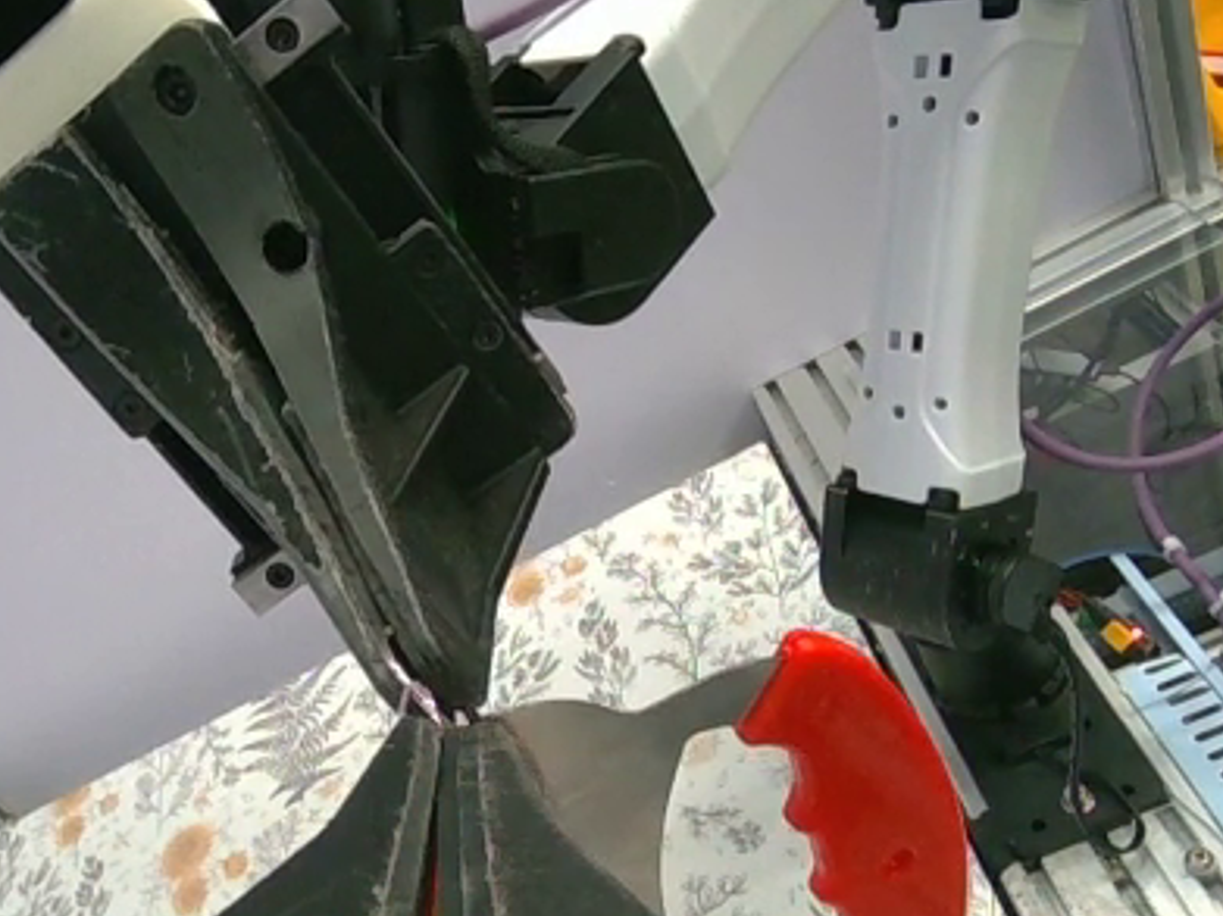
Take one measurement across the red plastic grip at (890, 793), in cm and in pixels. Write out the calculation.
Physical size ≈ 2.5 cm
Edges: (806, 833), (942, 769)
Size in pixels = √((942 - 806)² + (833 - 769)²) = 150 px
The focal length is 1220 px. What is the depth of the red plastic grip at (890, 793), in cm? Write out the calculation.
Depth = focal length · physical size / size in pixels = 1220 · 2.5 / 150 = 20.3 cm
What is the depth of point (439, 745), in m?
0.13
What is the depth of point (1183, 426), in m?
0.68
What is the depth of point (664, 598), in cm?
77.2
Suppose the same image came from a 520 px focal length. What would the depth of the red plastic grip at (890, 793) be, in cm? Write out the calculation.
Depth = focal length · physical size / size in pixels = 520 · 2.5 / 150 = 8.7 cm
